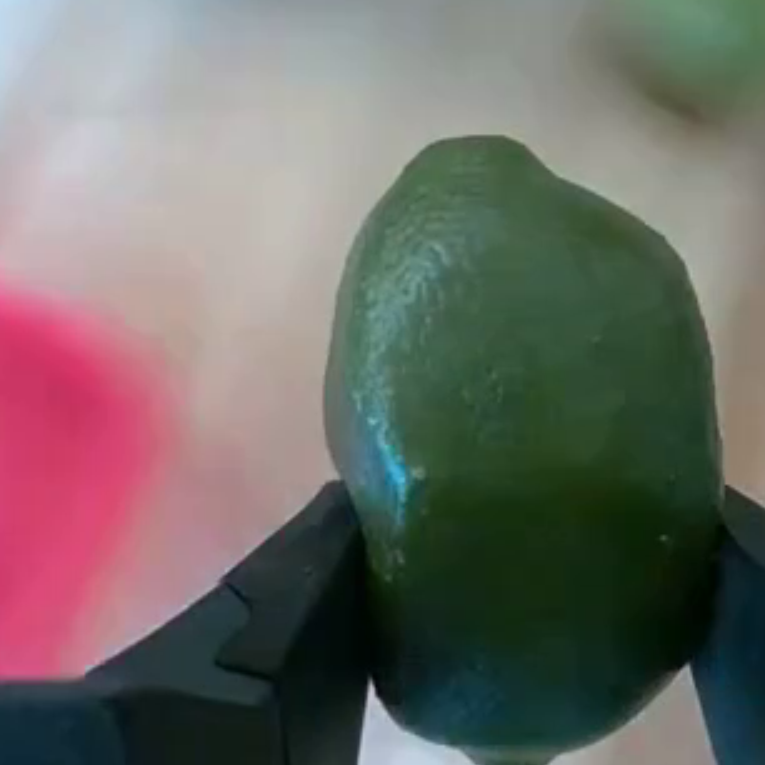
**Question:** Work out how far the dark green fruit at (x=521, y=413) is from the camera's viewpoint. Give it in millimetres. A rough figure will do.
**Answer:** 81 millimeters

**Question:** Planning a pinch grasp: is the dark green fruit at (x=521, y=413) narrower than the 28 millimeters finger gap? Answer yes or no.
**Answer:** no

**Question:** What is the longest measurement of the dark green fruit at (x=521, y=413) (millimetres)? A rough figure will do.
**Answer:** 70 millimeters

